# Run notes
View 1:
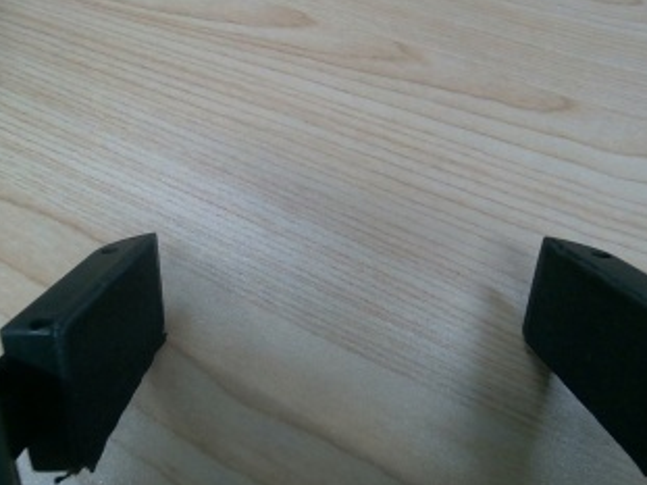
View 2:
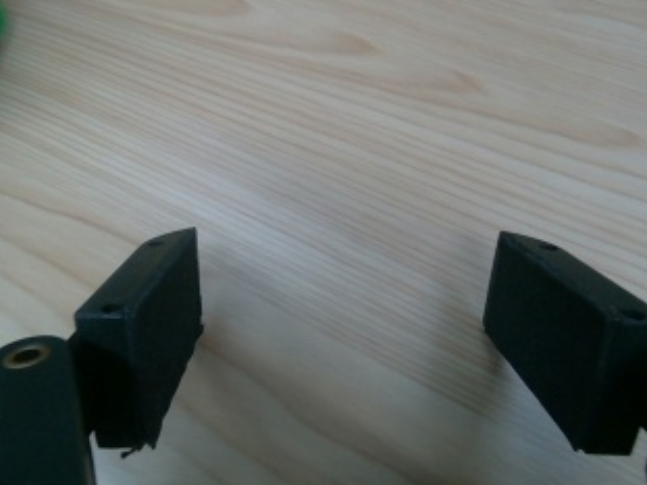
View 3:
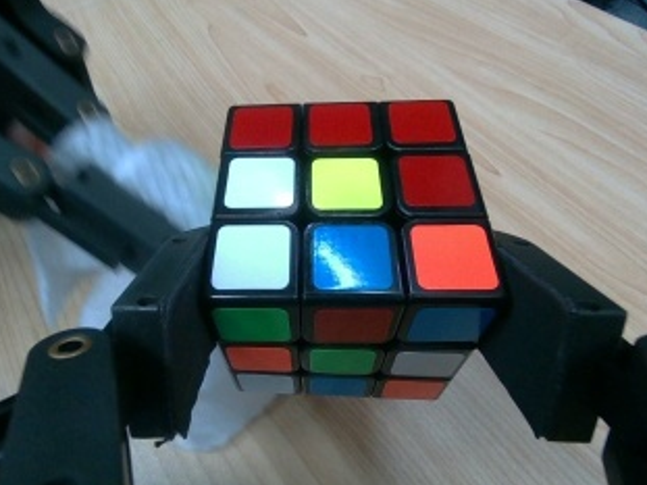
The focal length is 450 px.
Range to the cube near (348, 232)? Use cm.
About 7.7cm
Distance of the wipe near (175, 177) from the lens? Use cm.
About 11.0cm
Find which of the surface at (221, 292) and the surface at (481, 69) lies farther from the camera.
The surface at (481, 69)
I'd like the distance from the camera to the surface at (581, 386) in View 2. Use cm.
About 7.0cm
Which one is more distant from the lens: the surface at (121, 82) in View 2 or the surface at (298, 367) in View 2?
The surface at (121, 82) in View 2
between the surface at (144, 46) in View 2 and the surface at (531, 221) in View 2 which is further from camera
The surface at (144, 46) in View 2
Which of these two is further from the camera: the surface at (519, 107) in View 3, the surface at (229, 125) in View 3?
The surface at (519, 107) in View 3
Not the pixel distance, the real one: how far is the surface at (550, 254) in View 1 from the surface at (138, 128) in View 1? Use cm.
About 10.7cm
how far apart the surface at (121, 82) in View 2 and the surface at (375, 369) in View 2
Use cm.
About 11.9cm
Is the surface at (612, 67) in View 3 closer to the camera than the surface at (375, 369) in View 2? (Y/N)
N
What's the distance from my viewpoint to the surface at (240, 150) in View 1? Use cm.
About 12.2cm
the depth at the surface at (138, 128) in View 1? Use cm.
About 12.5cm
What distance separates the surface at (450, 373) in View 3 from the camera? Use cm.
About 9.6cm
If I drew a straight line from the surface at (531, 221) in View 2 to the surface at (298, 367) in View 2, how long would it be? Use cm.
About 7.2cm
